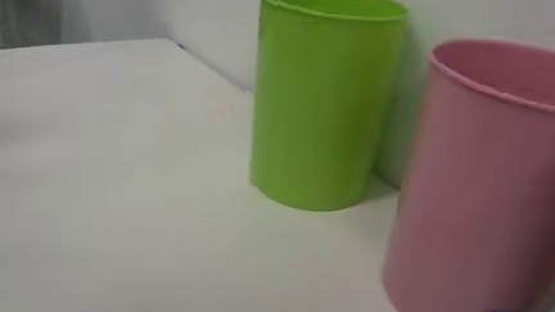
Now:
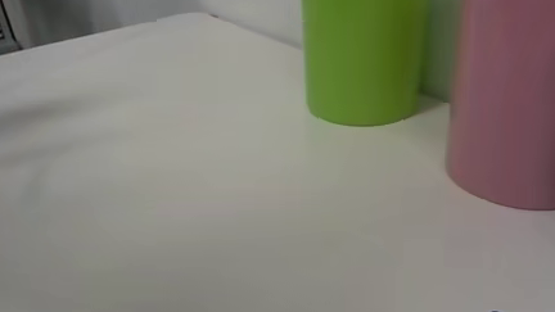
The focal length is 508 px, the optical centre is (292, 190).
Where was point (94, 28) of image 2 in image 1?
[63, 34]
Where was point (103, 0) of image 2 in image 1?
[74, 5]
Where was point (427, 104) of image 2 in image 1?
[378, 192]
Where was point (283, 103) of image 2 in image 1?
[226, 167]
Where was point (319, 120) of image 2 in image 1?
[259, 194]
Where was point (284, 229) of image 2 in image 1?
out of view
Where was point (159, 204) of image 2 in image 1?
[52, 282]
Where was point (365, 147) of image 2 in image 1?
[302, 237]
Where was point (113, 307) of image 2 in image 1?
out of view
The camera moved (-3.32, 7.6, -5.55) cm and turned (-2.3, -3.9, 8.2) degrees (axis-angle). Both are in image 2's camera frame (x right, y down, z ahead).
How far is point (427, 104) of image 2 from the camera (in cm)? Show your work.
Same point in image 1: (378, 192)
Lens distortion: small
Corrected for the turn = (378, 192) rotated by (2.3, 3.9, -8.2) degrees = (412, 157)
Disparity in y = 157 - 104 = 53 px
Pixels from centre = 157 - 190 = -33 px
Depth = (focal length * move down - pixels from centre * move ahead) / disparity = (508 * 7.6 - (-33) * (-5.55)) / 53 = (3860.8 - 183.15) / 53 = 3677.65 / 53 = 69.4 cm
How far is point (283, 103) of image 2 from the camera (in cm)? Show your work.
Same point in image 1: (226, 167)
Lens distortion: small
Corrected for the turn = (226, 167) rotated by (2.3, 3.9, -8.2) degrees = (257, 154)
Disparity in y = 154 - 103 = 51 px
Pixels from centre = 154 - 190 = -36 px
Depth = (focal length * move down - pixels from centre * move ahead) / disparity = (508 * 7.6 - (-36) * (-5.55)) / 51 = (3860.8 - 199.8) / 51 = 3661 / 51 = 71.8 cm
